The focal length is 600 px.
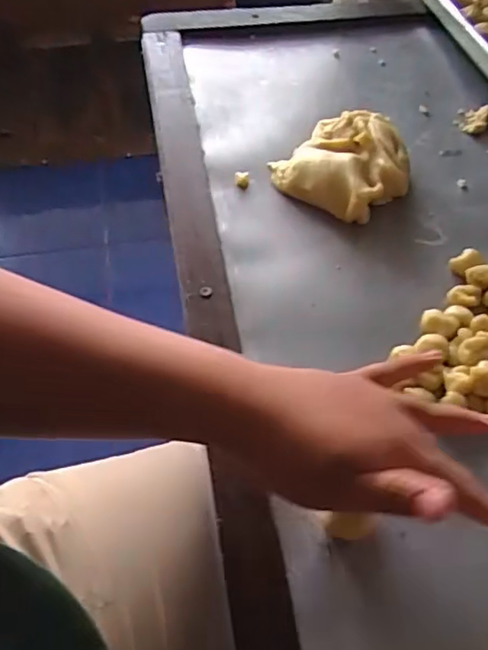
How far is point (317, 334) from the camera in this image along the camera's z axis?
1.545 ft

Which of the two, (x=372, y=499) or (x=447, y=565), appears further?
(x=447, y=565)

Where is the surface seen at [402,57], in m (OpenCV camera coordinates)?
(0.181, -0.304, 0.671)

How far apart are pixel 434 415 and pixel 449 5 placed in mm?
522

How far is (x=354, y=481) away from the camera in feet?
1.009

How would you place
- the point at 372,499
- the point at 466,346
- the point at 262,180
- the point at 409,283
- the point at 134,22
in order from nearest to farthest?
the point at 372,499, the point at 466,346, the point at 409,283, the point at 262,180, the point at 134,22

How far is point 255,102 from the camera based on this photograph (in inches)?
24.82

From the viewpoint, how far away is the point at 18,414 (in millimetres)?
342

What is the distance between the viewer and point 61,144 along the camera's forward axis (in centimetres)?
167.2

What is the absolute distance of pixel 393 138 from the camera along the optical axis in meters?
0.544

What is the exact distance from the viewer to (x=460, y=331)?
1.484 feet

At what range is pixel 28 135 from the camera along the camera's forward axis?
167.5 centimetres

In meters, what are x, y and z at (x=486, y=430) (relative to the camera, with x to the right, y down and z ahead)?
(0.153, 0.066, 0.368)

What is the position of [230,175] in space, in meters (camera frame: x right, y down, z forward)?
(-0.011, -0.137, 0.555)

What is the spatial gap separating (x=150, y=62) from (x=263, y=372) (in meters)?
0.458

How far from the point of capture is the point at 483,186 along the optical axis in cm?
55.5

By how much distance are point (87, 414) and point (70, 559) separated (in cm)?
15.8

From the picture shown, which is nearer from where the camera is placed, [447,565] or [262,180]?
[447,565]

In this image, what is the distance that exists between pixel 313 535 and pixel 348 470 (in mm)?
97

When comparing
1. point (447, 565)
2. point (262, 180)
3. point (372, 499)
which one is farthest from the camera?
point (262, 180)

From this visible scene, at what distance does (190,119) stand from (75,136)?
1200 mm

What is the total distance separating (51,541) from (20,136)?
1460 millimetres

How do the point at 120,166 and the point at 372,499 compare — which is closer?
the point at 372,499
